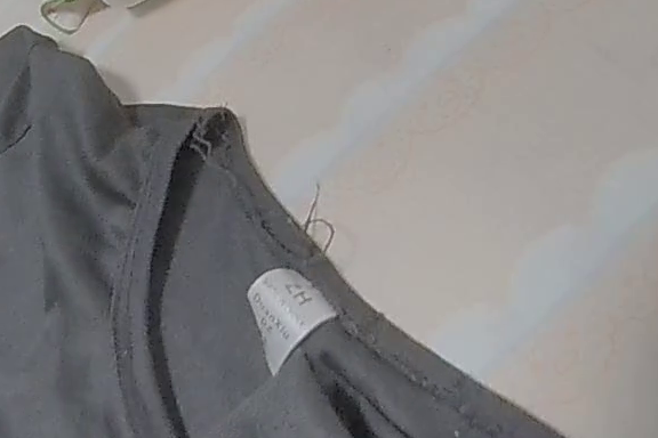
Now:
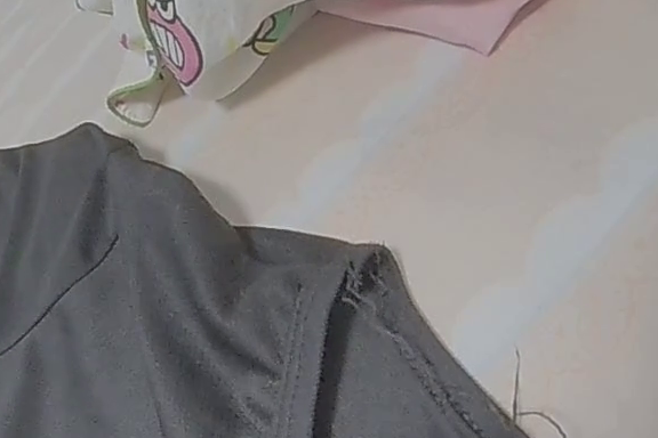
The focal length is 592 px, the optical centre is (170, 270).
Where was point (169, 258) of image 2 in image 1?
[66, 121]
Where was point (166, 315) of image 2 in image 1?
[58, 166]
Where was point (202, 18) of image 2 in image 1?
out of view
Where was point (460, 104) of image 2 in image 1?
[313, 10]
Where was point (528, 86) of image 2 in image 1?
out of view
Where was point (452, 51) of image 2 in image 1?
out of view
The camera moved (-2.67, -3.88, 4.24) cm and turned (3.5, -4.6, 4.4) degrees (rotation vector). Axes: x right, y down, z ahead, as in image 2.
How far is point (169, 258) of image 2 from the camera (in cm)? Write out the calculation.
In image 1: (66, 121)
Lens distortion: small
Without the rotation = (66, 121) rotated by (-3.5, 4.6, -4.4) degrees = (106, 167)
Parallax in y = 167 - 258 = -91 px
Pixels from centre = 167 - 270 = -103 px
Depth = (focal length × move down - pixels from centre × move ahead) / parallax = (592 × (-3.88) - (-103) × 4.24) / (-91) = (-2296.96 - (-436.72)) / (-91) = -1860.24 / (-91) = 20.4 cm
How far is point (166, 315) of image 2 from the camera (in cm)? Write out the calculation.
In image 1: (58, 166)
Lens distortion: small
Without the rotation = (58, 166) rotated by (-3.5, 4.6, -4.4) degrees = (101, 211)
Parallax in y = 211 - 315 = -104 px
Pixels from centre = 211 - 270 = -59 px
Depth = (focal length × move down - pixels from centre × move ahead) / parallax = (592 × (-3.88) - (-59) × 4.24) / (-104) = (-2296.96 - (-250.16)) / (-104) = -2046.8 / (-104) = 19.7 cm
